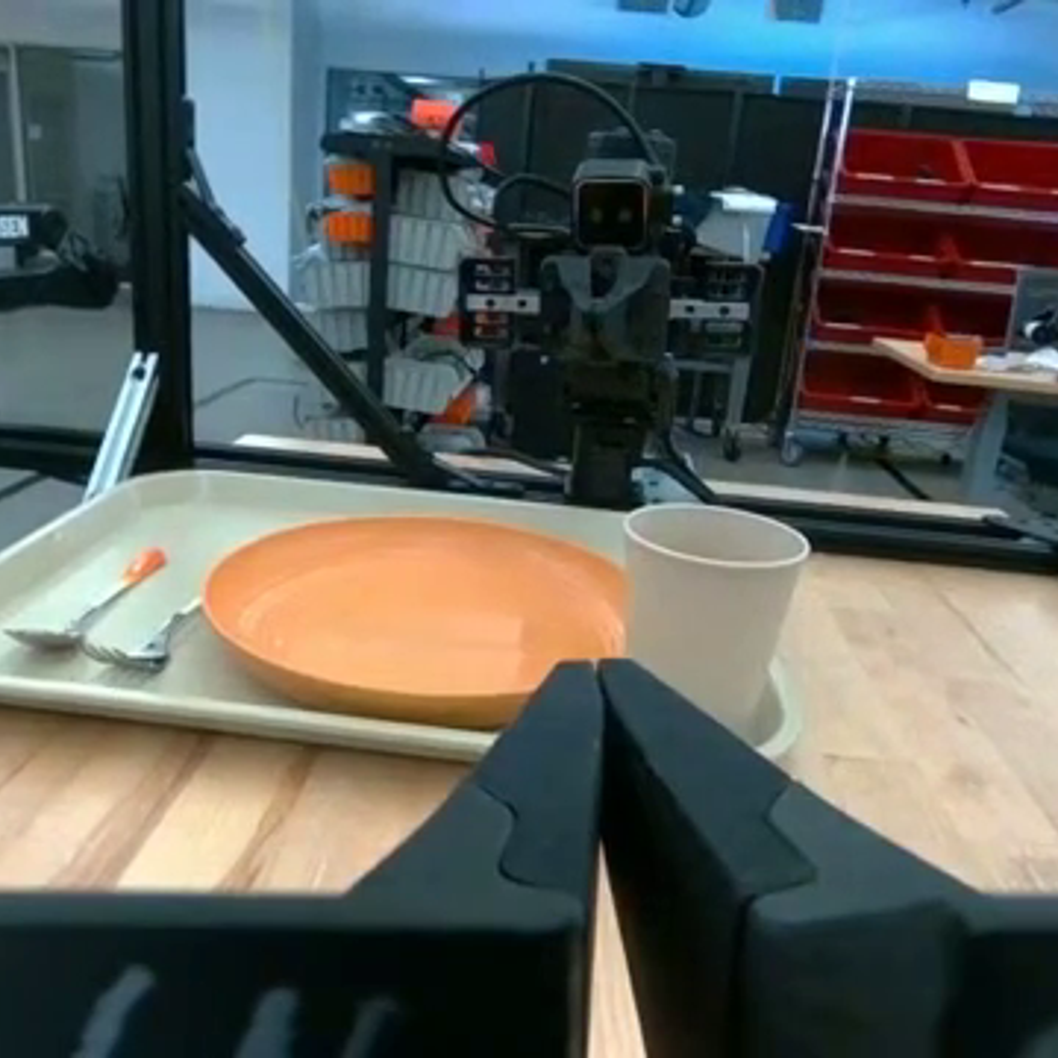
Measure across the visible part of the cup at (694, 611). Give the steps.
Real size: about 6.3 cm
Endpoints: (630, 594), (777, 634)
Size in the image = sqrt((777 - 630)^2 + (634 - 594)^2) = 152 px
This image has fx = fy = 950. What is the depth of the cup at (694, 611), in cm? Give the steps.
Distance from the camera = focal length * real size / size in the image = 950 * 6.3 / 152 = 39.4 cm
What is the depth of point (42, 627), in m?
0.500
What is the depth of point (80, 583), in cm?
55.3
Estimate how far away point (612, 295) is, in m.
0.533
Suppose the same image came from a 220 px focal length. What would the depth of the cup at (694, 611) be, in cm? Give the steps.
Distance from the camera = focal length * real size / size in the image = 220 * 6.3 / 152 = 9.1 cm
